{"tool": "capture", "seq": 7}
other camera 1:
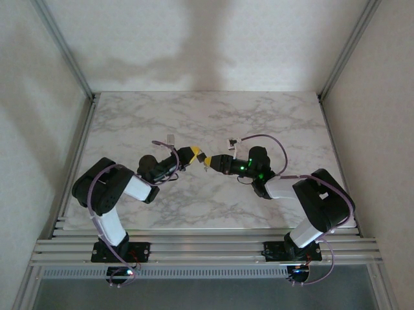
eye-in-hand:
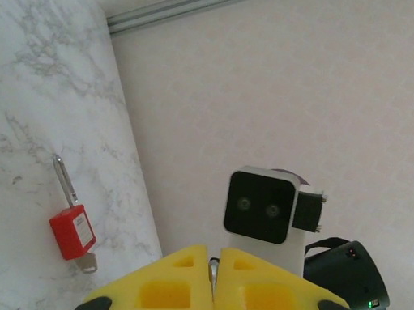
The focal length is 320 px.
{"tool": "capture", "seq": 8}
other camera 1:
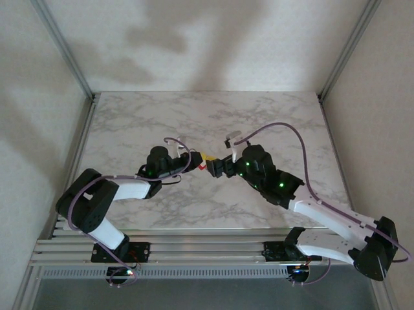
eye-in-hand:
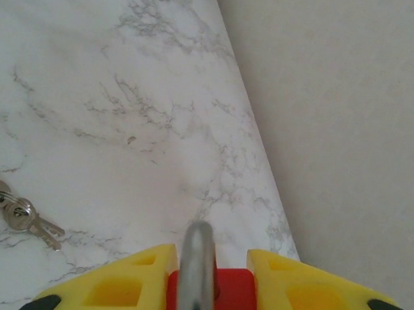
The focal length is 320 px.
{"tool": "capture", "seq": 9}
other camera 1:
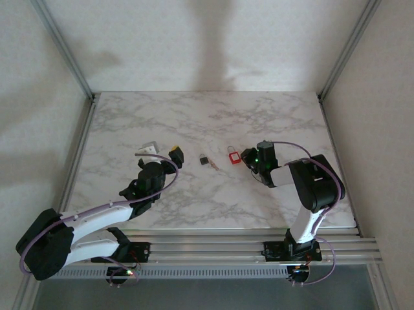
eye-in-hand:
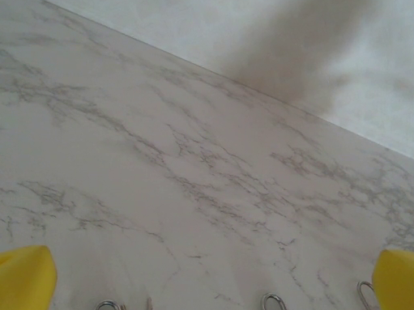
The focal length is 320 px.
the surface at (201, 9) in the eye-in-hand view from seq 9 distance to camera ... 490 mm.
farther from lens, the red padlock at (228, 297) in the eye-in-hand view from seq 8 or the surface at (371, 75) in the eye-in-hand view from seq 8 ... The surface at (371, 75) in the eye-in-hand view from seq 8.
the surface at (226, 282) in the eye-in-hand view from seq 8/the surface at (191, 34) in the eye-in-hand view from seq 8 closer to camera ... The surface at (226, 282) in the eye-in-hand view from seq 8.
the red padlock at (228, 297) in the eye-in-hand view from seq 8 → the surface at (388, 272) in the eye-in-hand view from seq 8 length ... 701 mm.
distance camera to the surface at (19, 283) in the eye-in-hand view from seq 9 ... 80 mm.
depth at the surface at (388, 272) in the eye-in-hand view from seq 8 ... 631 mm.
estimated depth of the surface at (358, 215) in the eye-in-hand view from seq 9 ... 444 mm.
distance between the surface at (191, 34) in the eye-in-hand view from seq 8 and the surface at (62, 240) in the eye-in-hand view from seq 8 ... 394 mm.
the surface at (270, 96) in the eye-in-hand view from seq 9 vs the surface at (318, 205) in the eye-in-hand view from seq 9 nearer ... The surface at (318, 205) in the eye-in-hand view from seq 9.
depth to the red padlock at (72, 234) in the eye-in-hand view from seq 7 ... 310 mm.
